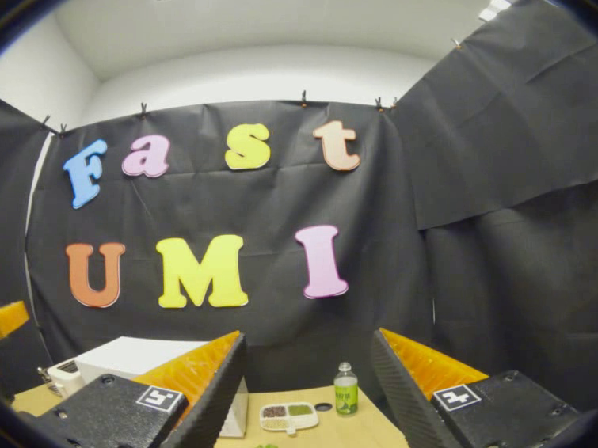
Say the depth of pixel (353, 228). Close to 37.2 inches.
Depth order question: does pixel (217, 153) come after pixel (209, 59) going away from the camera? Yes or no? no
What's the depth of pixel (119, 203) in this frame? I'd estimate 34.9 inches.
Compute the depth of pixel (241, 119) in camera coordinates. That's 40.9 inches.
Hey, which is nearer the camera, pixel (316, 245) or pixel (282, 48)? Pixel (316, 245) sits closer.
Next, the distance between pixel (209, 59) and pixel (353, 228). I get 71.1 inches.
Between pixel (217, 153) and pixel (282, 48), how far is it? That's roughly 56.3 inches.
